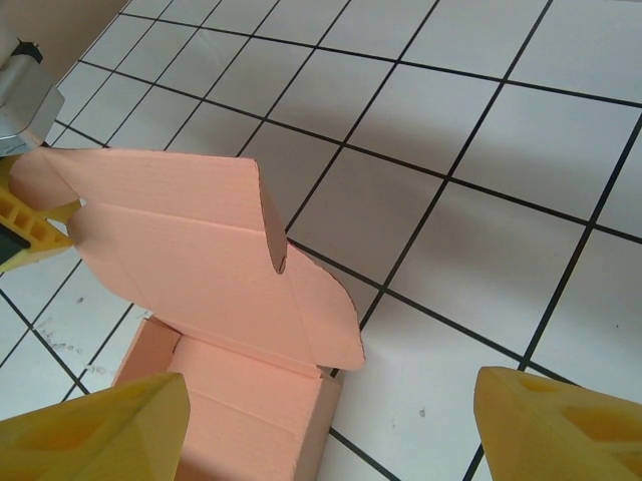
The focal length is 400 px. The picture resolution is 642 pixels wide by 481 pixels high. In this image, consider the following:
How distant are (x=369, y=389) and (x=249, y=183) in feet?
0.56

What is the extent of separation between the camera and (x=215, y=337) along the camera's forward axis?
290mm

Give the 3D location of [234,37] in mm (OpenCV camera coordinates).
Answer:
(-106, -254, 483)

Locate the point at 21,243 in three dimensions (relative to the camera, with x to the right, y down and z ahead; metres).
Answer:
(-0.165, -0.001, 0.216)

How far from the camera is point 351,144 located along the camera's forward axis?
13.81 inches

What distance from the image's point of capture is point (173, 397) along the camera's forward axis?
86 mm

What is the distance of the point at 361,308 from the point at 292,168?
5.87 inches

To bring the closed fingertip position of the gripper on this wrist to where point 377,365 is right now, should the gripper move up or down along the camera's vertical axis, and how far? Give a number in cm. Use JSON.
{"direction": "down", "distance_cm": 4.7}

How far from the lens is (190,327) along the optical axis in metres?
0.29

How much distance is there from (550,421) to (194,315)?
9.38 inches

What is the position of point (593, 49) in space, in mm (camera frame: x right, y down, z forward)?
(213, -152, 306)

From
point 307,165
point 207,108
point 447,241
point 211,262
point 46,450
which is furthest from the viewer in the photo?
point 207,108

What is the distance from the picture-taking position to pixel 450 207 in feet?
0.96

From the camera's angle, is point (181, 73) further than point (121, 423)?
Yes

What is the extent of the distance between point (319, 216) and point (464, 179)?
11.8 cm

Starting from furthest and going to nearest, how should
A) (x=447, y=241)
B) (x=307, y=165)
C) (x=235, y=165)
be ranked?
(x=307, y=165) > (x=447, y=241) > (x=235, y=165)

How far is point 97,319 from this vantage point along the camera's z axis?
0.37m

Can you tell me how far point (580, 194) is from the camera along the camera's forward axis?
26.5 centimetres

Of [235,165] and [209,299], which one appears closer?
[235,165]

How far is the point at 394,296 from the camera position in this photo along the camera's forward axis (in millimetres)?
281

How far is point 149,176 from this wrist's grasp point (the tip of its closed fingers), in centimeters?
13.9

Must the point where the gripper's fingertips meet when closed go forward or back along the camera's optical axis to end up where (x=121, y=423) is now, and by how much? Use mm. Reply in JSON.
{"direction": "back", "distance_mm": 26}

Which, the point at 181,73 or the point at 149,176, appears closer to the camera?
the point at 149,176

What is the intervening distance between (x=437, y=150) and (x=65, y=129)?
19.52 inches

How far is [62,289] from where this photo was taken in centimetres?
40.4

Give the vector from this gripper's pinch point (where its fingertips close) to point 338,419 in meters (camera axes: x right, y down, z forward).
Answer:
(0.010, 0.081, 0.167)
